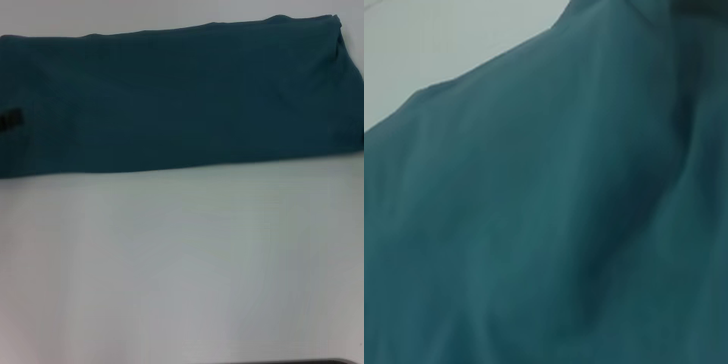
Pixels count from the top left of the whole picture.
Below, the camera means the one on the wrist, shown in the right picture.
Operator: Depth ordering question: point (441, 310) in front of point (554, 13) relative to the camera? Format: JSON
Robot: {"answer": true}
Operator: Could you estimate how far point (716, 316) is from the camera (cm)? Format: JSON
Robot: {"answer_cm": 25.1}
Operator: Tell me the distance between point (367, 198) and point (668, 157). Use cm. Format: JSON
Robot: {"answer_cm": 15.5}
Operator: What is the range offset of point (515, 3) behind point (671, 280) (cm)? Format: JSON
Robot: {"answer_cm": 12.7}
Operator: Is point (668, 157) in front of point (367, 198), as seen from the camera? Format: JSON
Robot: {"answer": true}
